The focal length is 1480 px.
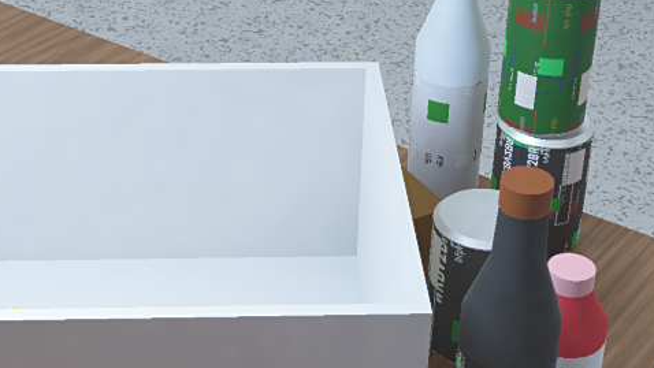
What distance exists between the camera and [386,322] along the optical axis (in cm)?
83.4

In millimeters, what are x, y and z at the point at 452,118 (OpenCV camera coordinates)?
(100, -52, 1185)

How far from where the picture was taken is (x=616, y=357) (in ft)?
3.526

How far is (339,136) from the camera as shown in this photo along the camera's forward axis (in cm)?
110.5

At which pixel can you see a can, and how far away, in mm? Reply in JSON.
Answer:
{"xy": [549, 45], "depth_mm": 1072}

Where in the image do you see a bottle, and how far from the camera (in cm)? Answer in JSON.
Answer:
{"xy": [506, 352], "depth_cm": 86.8}

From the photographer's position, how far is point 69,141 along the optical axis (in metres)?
1.091

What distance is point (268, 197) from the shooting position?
1.130 m

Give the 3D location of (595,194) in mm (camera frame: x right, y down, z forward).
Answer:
(498, 20, 2765)

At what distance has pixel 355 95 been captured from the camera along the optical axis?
3.566ft

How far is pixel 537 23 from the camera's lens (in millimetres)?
1066

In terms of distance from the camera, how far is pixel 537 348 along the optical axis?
86.9 cm
